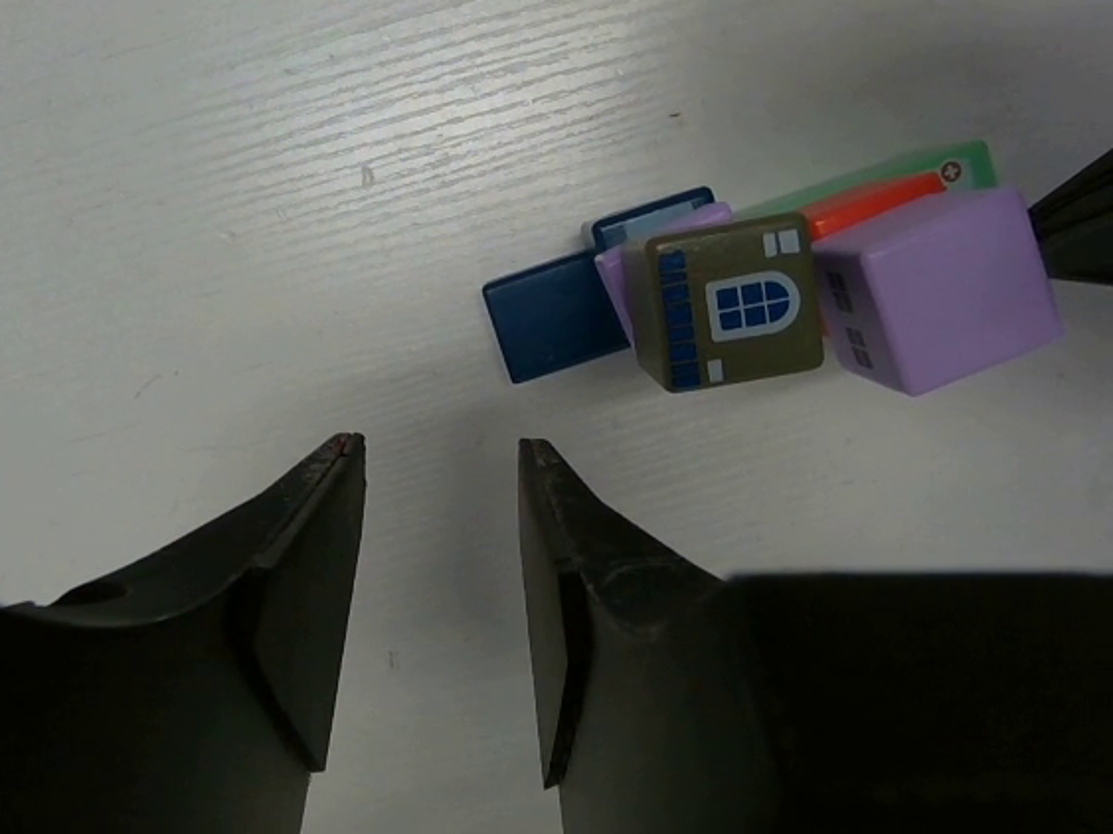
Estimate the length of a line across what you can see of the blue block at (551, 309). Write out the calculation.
True size: about 3.0 cm
Endpoints: (537, 266), (571, 367)
Apparent size = sqrt((571 - 537)^2 + (367 - 266)^2) = 107 px
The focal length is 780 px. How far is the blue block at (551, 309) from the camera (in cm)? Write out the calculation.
Depth = focal length * true size / apparent size = 780 * 3.0 / 107 = 21.9 cm
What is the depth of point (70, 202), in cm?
23.0
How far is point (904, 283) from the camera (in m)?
0.138
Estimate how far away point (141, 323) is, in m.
0.235
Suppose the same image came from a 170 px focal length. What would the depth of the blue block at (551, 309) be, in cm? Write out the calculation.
Depth = focal length * true size / apparent size = 170 * 3.0 / 107 = 4.8 cm
